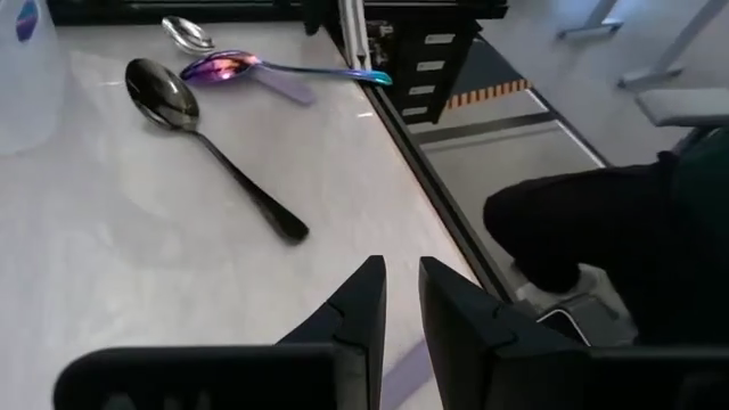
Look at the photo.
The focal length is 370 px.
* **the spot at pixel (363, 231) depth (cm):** 26.7
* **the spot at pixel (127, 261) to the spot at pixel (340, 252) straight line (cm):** 13.1
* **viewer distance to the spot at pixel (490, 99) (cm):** 184.5
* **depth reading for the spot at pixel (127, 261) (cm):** 22.1
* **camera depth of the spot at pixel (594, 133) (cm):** 180.3
